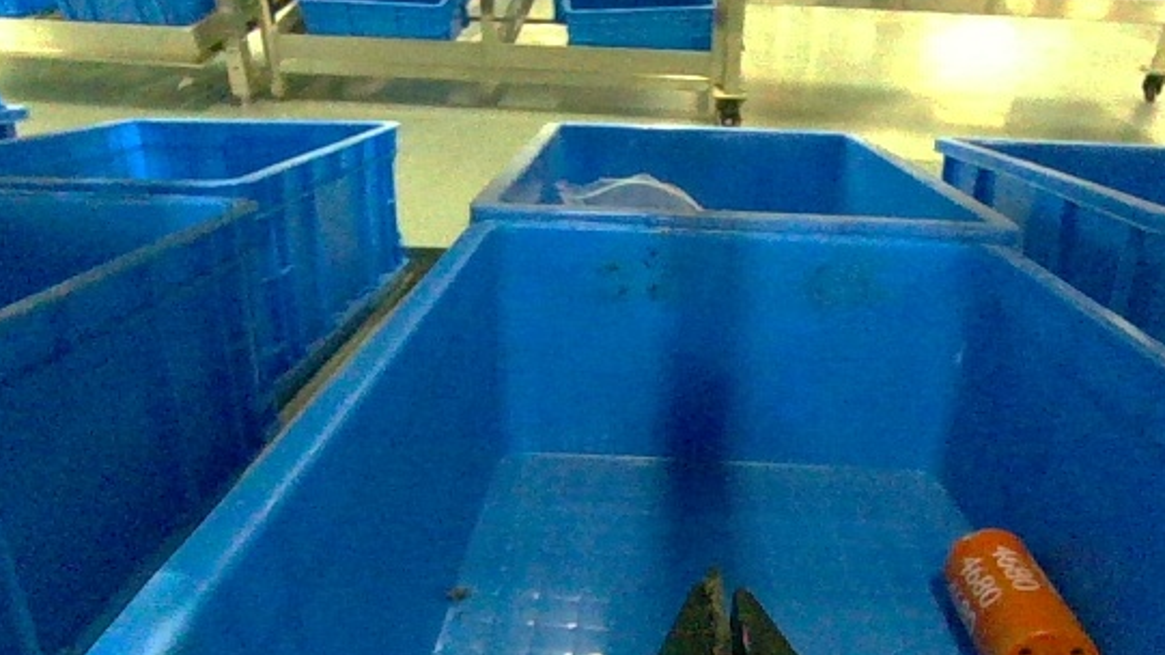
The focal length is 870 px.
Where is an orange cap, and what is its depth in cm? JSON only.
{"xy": [1021, 615], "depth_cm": 38.0}
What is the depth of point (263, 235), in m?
0.64
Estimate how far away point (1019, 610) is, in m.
0.38
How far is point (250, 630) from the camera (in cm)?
20.9
